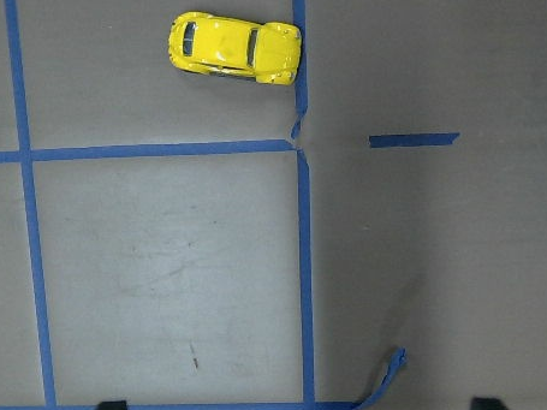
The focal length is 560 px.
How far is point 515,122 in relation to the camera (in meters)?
0.468

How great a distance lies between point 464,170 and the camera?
1.563 ft

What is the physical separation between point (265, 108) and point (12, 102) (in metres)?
0.220

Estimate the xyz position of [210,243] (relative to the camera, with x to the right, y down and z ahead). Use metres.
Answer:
(-0.056, 0.034, 0.494)

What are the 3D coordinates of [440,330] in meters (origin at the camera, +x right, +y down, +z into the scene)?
(0.149, 0.112, 0.501)

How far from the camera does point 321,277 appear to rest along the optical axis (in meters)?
0.496

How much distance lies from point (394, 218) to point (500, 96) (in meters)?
0.133

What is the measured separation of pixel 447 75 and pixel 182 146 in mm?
232

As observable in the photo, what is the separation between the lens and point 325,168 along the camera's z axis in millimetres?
481

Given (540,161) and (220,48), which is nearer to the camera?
(220,48)

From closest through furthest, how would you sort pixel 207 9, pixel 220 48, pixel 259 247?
pixel 220 48
pixel 207 9
pixel 259 247

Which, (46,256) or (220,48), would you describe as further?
(46,256)

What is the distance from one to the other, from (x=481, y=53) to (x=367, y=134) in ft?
0.369

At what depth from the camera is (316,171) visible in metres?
0.481

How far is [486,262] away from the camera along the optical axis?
0.489m

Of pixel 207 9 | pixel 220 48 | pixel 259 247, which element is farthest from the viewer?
pixel 259 247

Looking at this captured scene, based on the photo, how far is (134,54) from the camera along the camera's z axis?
0.470 m

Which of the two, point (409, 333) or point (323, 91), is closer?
point (323, 91)

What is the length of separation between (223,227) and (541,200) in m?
0.274

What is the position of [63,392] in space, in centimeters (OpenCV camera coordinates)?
(-19.9, 17.7, 52.1)

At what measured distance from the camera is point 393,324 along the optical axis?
50.1 centimetres

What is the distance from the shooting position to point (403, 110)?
470 mm

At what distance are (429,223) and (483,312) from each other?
95 millimetres
